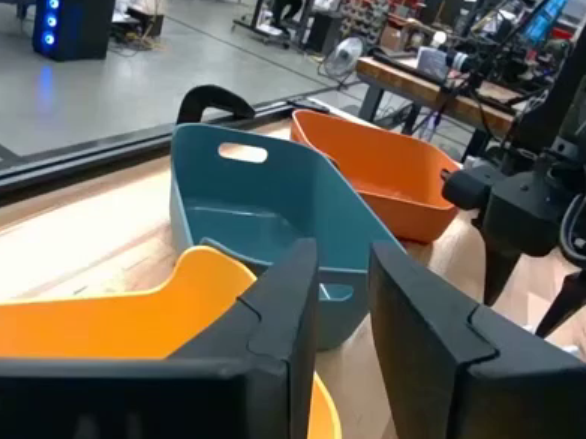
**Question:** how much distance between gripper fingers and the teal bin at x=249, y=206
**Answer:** The teal bin at x=249, y=206 sits 0.376 meters from the gripper's fingertips.

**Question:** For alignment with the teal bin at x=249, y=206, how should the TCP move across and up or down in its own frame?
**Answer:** In the gripper frame, pointing the fingers straight at the teal bin at x=249, y=206 calls for a shift of 0.068 meters to the left and 0.132 meters down.

